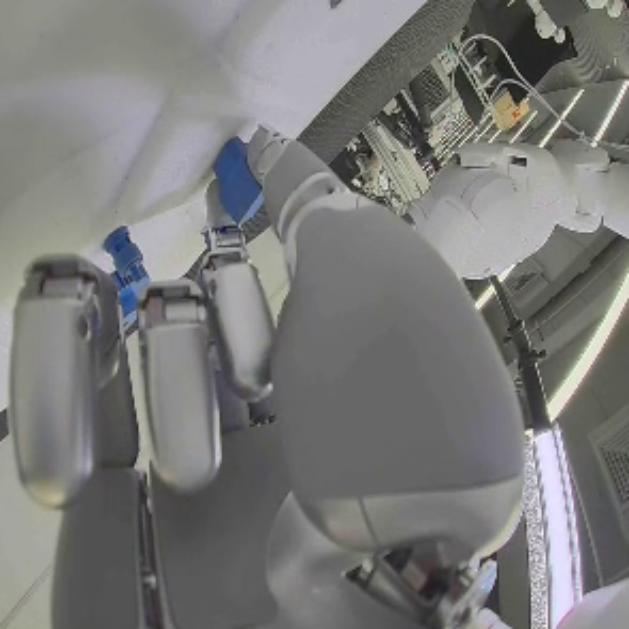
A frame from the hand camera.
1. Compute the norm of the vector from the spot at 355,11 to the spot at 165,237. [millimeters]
Around 157 millimeters.
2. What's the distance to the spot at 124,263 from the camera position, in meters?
That's 0.116 meters.
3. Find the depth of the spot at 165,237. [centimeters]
Maybe 17.3 centimeters.
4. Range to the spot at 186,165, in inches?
Somewhere near 4.5 inches.
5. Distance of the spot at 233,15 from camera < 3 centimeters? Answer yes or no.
No.
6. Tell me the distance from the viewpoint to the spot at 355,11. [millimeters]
That's 98 millimeters.
